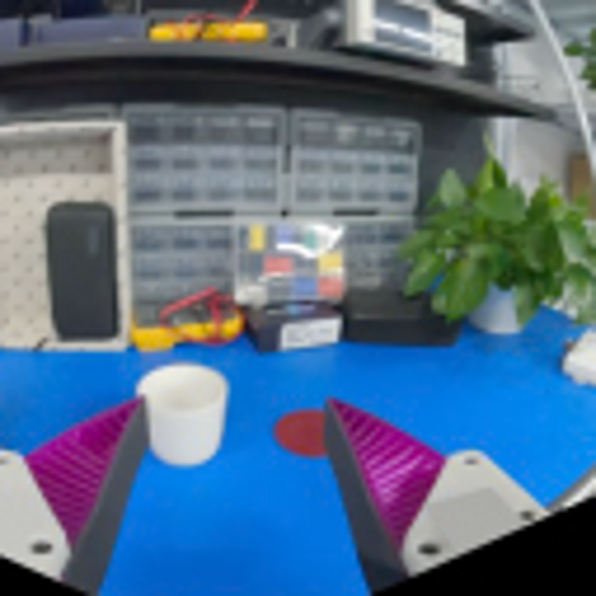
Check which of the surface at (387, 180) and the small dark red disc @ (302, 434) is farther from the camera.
the surface at (387, 180)
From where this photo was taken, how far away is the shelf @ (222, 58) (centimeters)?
48.4 centimeters
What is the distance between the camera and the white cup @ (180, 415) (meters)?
0.350 meters
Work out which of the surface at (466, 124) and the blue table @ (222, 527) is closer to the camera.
the blue table @ (222, 527)
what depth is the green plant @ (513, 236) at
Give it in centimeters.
63.5 centimeters
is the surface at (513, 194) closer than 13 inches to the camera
no
